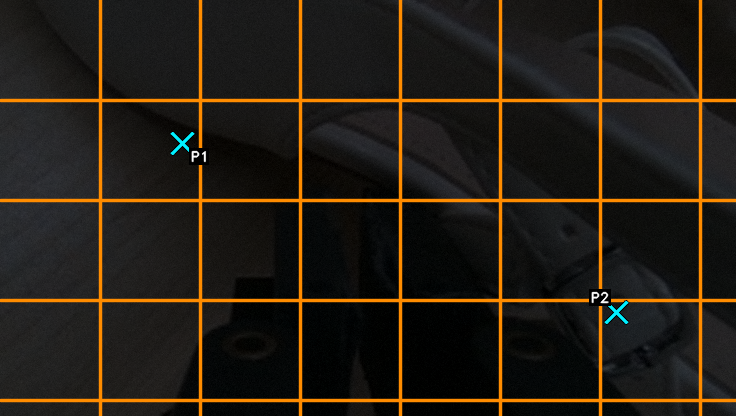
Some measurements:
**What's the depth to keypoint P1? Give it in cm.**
13.0

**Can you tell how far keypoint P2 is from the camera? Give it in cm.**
7.7

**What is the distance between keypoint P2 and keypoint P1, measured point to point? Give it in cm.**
8.8

